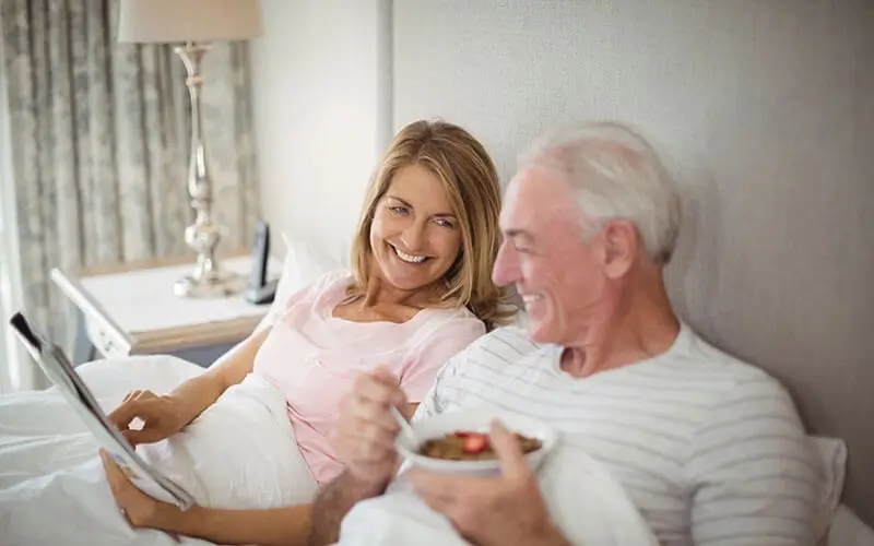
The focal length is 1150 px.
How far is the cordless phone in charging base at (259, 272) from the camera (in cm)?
228.3
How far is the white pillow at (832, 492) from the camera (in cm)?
103.7
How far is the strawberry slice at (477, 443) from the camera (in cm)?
106.1
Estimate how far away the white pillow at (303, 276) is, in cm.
196.0
